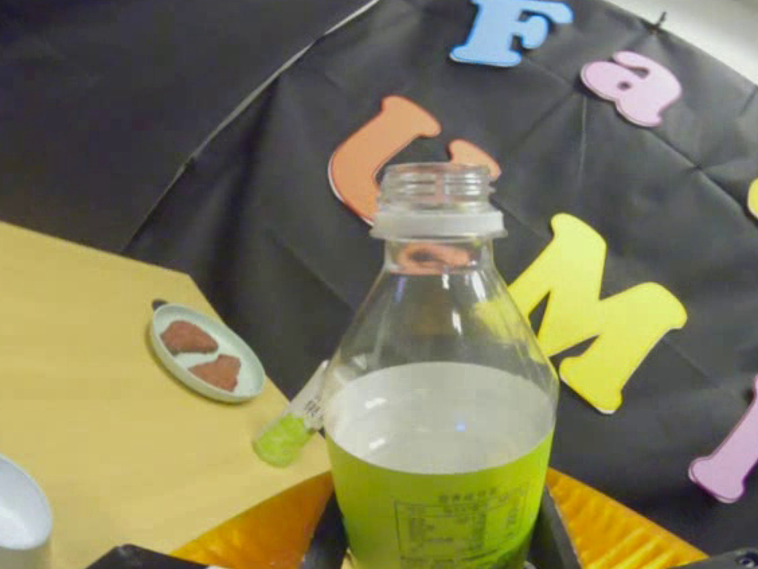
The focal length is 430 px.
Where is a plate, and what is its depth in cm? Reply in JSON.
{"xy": [250, 377], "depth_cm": 67.6}
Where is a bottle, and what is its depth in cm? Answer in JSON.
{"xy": [441, 381], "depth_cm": 10.4}
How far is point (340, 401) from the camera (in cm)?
11.1
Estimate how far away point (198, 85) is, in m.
0.727
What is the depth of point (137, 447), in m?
0.368
